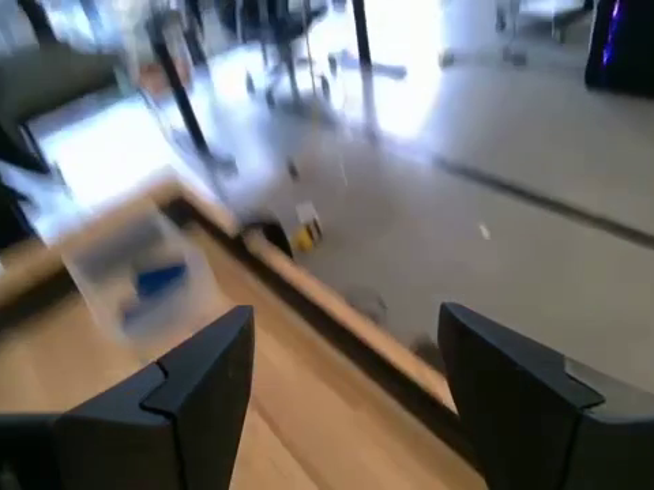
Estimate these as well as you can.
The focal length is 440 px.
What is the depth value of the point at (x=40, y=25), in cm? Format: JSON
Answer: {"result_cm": 119.1}
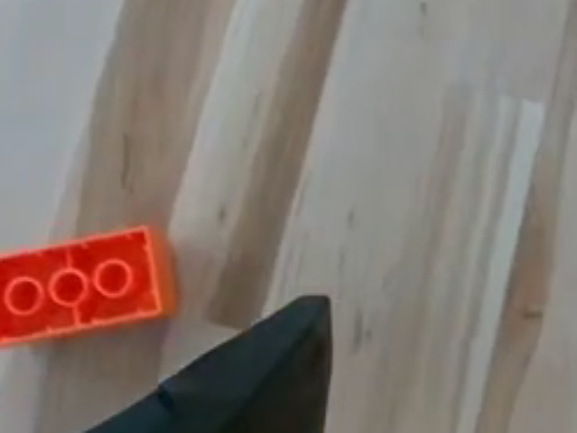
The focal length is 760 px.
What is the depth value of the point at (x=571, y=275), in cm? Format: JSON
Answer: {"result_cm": 27.5}
